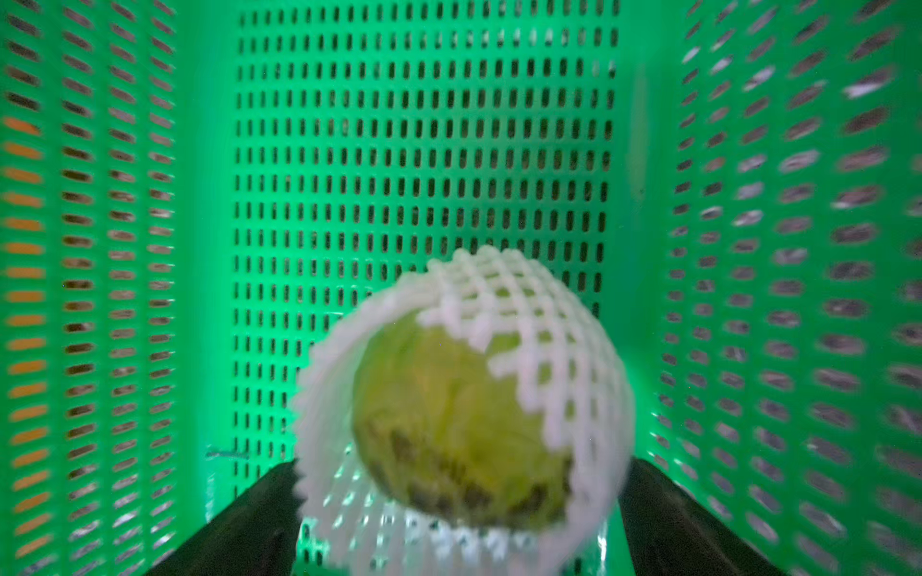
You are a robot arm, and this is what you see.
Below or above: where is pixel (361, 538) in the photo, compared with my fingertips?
below
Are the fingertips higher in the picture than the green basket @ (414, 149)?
no
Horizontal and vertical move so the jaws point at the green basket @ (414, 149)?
1.9 cm left / 7.8 cm up
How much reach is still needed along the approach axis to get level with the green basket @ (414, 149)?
about 8.8 cm
